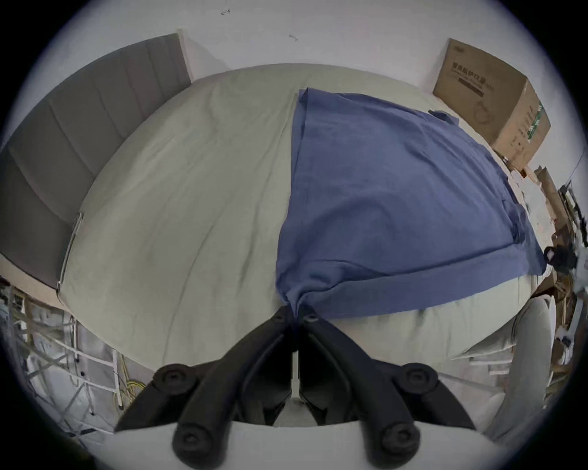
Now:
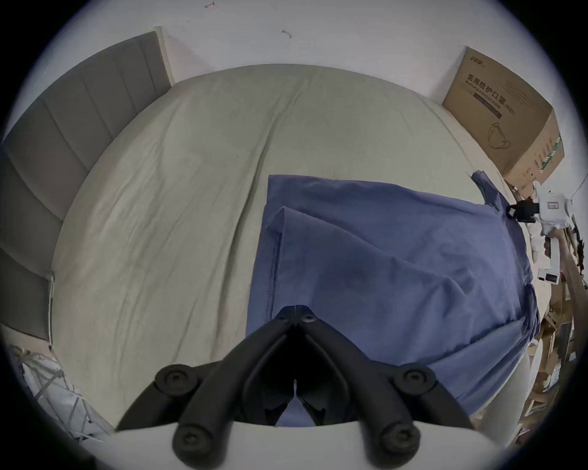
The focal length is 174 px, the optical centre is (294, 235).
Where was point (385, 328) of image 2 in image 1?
[390, 182]
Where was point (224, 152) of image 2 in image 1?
[264, 107]
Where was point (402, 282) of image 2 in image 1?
[394, 159]
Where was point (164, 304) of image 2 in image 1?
[226, 172]
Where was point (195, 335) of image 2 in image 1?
[253, 182]
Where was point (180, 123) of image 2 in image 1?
[218, 98]
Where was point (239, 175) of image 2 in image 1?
[277, 115]
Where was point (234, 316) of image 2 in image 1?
[285, 168]
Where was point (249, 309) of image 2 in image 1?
[295, 164]
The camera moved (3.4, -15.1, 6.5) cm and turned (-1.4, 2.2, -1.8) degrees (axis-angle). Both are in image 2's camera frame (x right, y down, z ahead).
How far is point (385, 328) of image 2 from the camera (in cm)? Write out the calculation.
Match in image 1: (390, 182)
Lens distortion: too large to triangulate
Estimated depth ≈ 12.8 cm
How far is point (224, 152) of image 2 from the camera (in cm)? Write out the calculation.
Match in image 1: (264, 107)
Lens distortion: too large to triangulate
Estimated depth ≈ 21.3 cm
